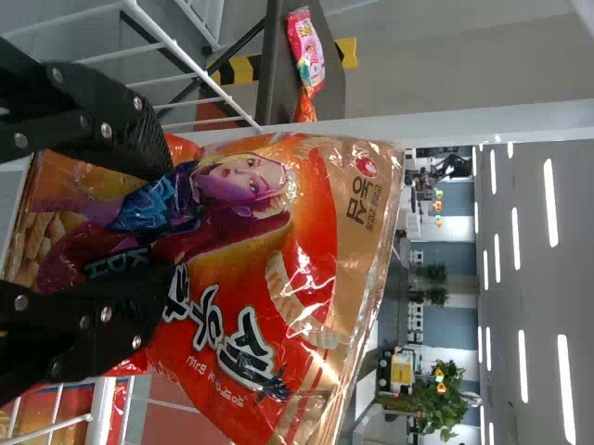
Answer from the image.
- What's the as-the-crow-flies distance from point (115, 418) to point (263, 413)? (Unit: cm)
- 18.5 centimeters
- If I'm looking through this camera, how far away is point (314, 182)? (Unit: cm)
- 12.7 centimeters
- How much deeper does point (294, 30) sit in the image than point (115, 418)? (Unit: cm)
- 79.5 centimeters
